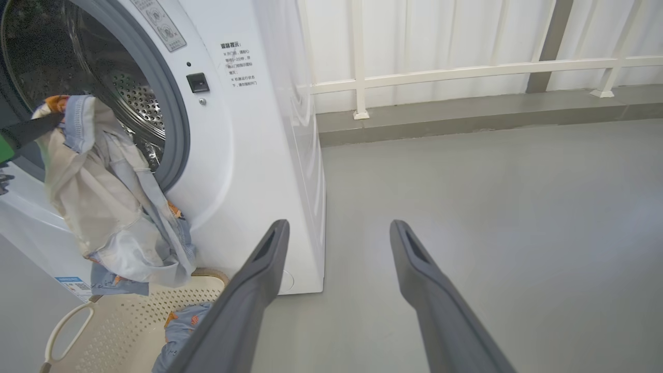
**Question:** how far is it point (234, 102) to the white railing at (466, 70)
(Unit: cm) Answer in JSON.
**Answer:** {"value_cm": 101.6}

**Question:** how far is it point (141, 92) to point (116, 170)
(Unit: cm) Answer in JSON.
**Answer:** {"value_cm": 38.2}

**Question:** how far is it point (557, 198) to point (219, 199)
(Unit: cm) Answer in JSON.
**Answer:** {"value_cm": 83.5}

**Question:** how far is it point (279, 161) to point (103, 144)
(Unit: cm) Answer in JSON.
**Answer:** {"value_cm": 23.4}

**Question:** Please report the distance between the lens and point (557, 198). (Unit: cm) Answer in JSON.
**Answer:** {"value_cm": 67.4}

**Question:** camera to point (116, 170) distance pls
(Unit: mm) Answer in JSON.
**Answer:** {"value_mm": 341}

